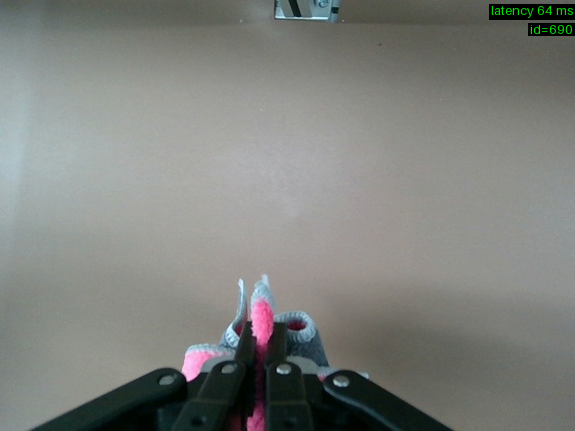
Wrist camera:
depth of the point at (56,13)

54.3 cm

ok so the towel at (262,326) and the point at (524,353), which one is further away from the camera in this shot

The point at (524,353)

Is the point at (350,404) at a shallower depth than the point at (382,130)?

Yes

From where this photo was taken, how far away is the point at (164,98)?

49.8 cm

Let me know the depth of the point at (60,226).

53.3 cm

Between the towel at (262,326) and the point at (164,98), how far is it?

44.4 cm

